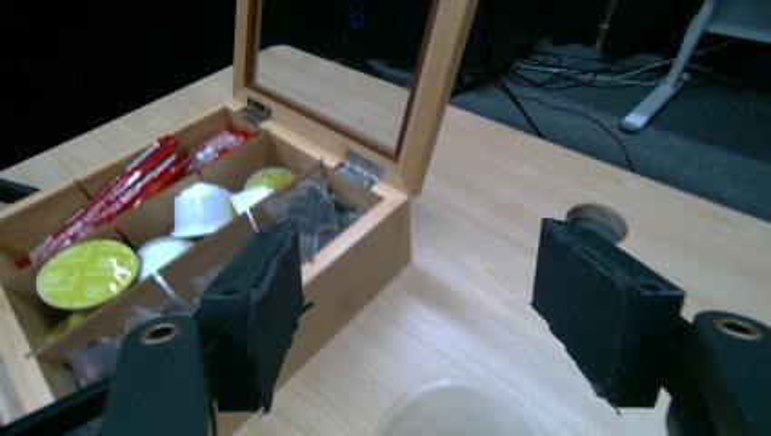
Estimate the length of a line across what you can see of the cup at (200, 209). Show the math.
True size ~ 4.0 cm
Endpoints: (175, 209), (231, 209)
Size in pixels = 231 - 175 = 56 px
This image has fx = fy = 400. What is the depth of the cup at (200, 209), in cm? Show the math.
Depth = focal length * true size / size in pixels = 400 * 4.0 / 56 = 28.6 cm
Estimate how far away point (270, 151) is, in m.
0.346
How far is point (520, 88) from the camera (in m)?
1.723
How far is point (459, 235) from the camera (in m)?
0.343
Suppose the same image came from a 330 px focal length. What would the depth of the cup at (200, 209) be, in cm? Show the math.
Depth = focal length * true size / size in pixels = 330 * 4.0 / 56 = 23.6 cm
